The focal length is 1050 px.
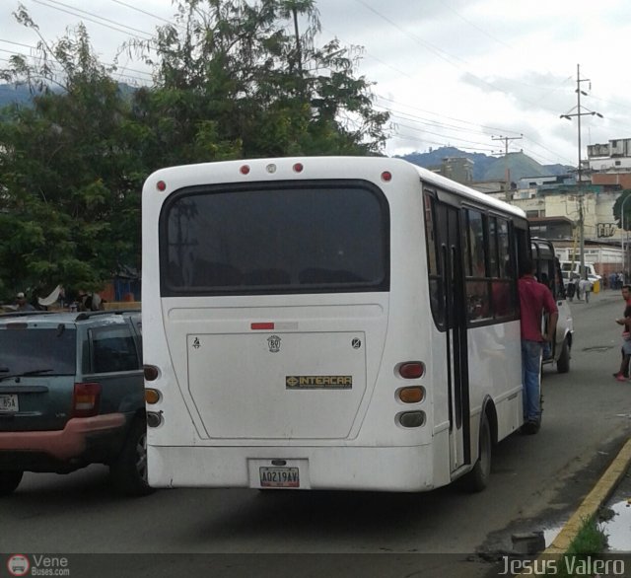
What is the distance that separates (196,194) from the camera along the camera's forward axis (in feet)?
27.1

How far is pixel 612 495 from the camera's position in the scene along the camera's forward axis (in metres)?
9.13

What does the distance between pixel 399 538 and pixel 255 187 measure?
289 cm

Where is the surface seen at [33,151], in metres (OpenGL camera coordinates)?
(-6.51, 3.17, -24.23)

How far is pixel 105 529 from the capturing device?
870 centimetres

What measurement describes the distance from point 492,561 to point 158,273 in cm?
334

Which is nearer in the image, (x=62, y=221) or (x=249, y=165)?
(x=249, y=165)

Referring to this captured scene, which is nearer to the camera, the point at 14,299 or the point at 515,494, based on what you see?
the point at 515,494

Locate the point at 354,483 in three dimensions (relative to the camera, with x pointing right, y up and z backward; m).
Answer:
(0.28, -1.42, -7.66)

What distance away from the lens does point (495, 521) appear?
8492 millimetres

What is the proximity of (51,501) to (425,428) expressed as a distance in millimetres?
4249

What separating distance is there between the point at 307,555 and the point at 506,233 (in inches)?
205

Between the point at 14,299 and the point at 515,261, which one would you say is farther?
the point at 14,299

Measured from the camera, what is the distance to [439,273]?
8.30 meters

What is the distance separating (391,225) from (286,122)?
61.5ft

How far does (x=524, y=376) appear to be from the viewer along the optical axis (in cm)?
1193

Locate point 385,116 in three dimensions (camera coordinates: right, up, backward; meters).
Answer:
(2.20, 5.38, -32.88)

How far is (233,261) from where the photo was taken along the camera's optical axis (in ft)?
26.6

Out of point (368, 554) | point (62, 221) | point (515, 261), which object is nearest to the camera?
point (368, 554)

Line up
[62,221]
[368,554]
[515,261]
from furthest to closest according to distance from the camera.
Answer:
[62,221]
[515,261]
[368,554]

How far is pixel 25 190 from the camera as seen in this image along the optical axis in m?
23.5

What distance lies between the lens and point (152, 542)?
8109 millimetres

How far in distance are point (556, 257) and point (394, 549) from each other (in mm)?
13658
